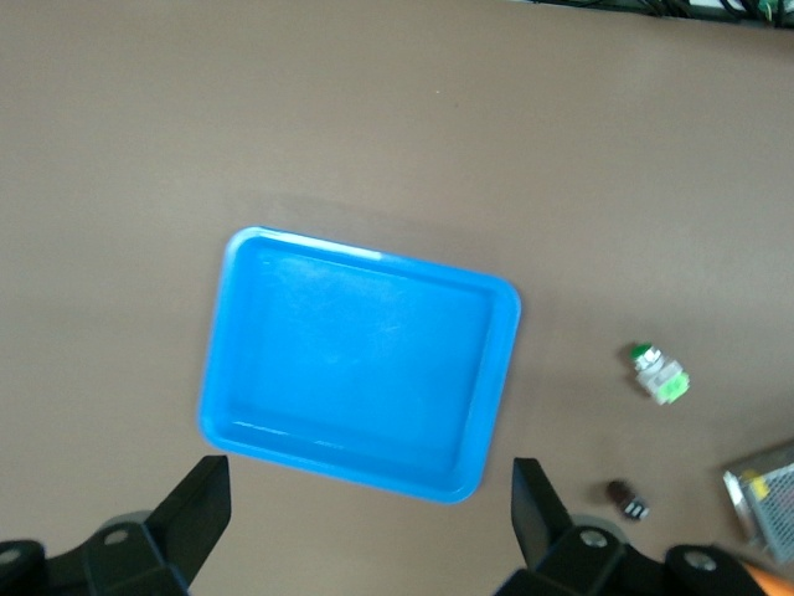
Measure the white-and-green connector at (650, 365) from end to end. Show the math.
Physical size ≈ 7.0 cm
Edge pixels: (632, 349), (682, 395)
Apparent size = √((682 - 632)² + (395 - 349)²) = 68 px
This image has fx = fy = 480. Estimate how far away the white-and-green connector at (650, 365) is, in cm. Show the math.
Distance = focal length × physical size / apparent size = 480 × 7.0 / 68 = 49.4 cm
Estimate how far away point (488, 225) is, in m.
0.547
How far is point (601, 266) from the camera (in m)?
0.543
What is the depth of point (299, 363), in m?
0.575
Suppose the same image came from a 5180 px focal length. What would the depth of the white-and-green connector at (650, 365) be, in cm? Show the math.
Distance = focal length × physical size / apparent size = 5180 × 7.0 / 68 = 533.2 cm
